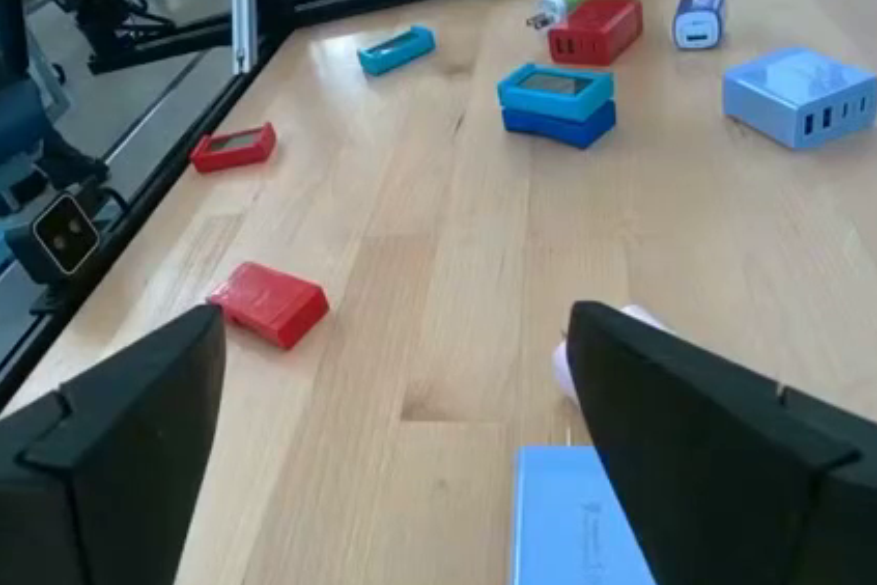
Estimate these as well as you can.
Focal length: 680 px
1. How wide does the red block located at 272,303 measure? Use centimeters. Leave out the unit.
3.5
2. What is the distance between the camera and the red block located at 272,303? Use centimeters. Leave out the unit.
34.5
